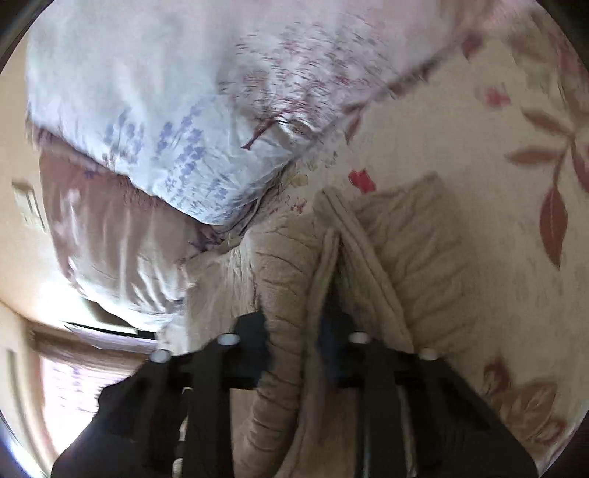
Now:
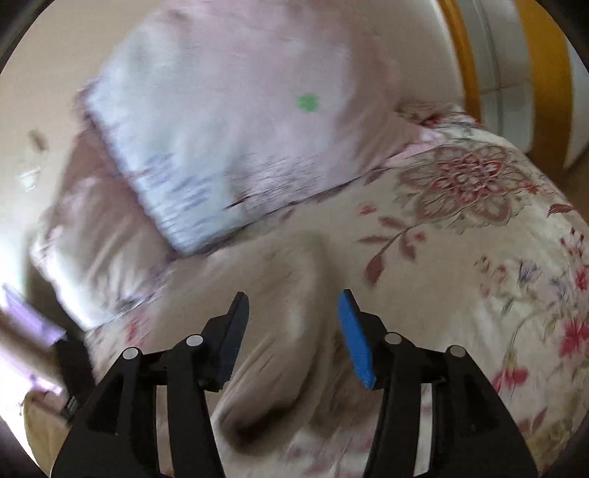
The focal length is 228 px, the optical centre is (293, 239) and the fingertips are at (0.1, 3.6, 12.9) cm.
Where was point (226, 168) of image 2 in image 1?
[218, 75]
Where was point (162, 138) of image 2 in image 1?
[109, 95]
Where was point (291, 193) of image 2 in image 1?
[348, 88]
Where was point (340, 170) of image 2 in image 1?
[422, 32]
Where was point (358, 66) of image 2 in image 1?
out of view
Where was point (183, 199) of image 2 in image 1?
[177, 159]
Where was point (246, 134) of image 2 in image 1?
[226, 2]
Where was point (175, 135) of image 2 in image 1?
[117, 81]
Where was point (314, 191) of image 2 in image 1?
[387, 76]
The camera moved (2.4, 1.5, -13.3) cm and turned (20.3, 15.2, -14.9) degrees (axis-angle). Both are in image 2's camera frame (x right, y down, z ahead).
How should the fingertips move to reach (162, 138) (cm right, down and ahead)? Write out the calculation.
In image 1: (109, 95)
Lens distortion: too large to triangulate
Depth by eye: about 24.1 cm
Right of the camera: about -17.3 cm
Down from the camera: about -13.3 cm
From the fingertips = (right, down, depth) - fingertips = (-17.3, -13.3, 24.1) - (0.1, 3.6, 12.9) = (-17.4, -16.9, 11.2) cm
Would closing now pinch that exact spot? no
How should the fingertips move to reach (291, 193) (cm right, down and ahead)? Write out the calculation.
In image 1: (348, 88)
Lens distortion: too large to triangulate
Depth by eye: about 29.7 cm
Right of the camera: about -0.4 cm
Down from the camera: about -6.1 cm
From the fingertips = (right, down, depth) - fingertips = (-0.4, -6.1, 29.7) - (0.1, 3.6, 12.9) = (-0.5, -9.7, 16.8) cm
Would closing now pinch that exact spot? no
